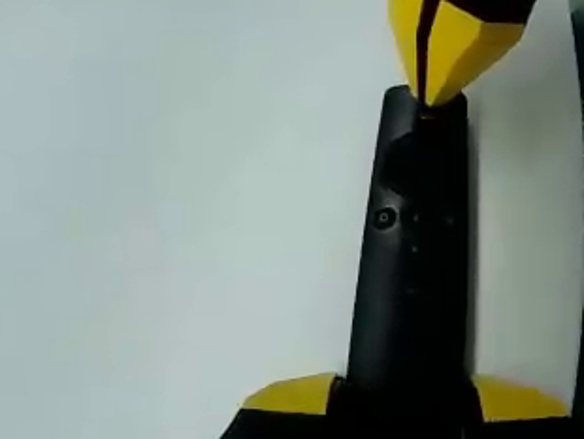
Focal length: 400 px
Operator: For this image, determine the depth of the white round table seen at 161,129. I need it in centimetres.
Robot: Roughly 21.5 centimetres
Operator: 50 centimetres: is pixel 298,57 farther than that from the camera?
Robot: Nope
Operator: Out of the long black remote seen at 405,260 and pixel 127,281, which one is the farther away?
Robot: Pixel 127,281
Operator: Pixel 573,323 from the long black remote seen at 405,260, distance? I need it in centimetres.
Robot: Roughly 6.8 centimetres
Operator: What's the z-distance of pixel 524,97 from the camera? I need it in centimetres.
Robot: Roughly 16.1 centimetres
